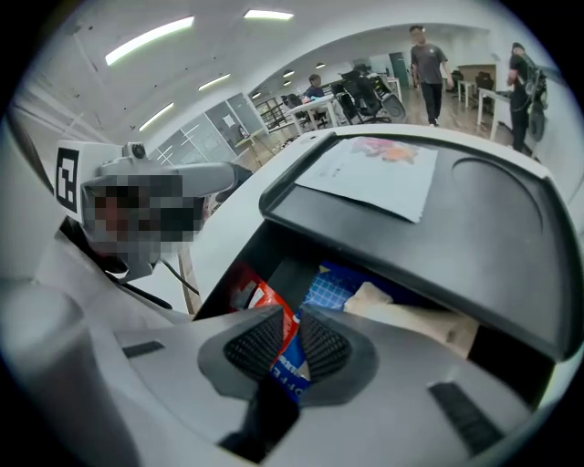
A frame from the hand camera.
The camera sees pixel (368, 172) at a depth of 83 mm.
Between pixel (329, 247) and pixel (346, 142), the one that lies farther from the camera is pixel (346, 142).
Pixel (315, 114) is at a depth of 2281 mm.
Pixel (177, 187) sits 83 mm from the camera.
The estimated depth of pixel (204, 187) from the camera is 95 mm.
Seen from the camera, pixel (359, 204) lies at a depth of 79 mm.
